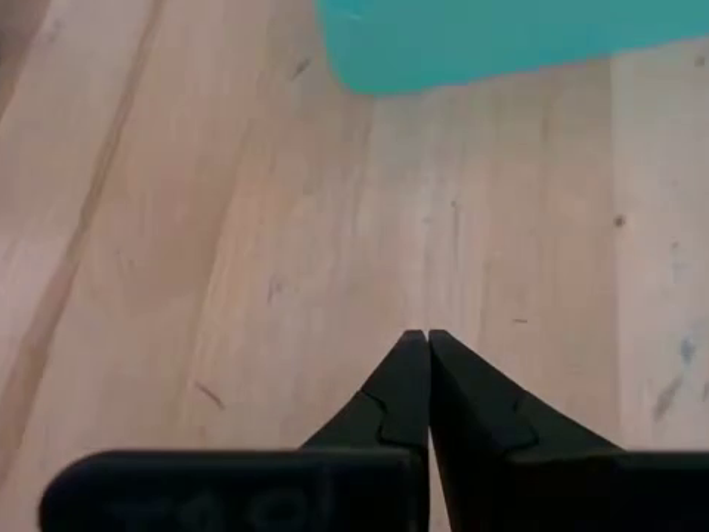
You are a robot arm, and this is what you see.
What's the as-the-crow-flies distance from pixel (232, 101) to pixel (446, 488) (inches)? I'd say 6 inches.
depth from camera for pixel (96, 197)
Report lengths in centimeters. About 18 centimeters.
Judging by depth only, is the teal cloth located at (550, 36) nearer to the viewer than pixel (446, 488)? No
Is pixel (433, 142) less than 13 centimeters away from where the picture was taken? No
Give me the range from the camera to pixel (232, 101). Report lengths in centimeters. Looks like 19 centimeters.
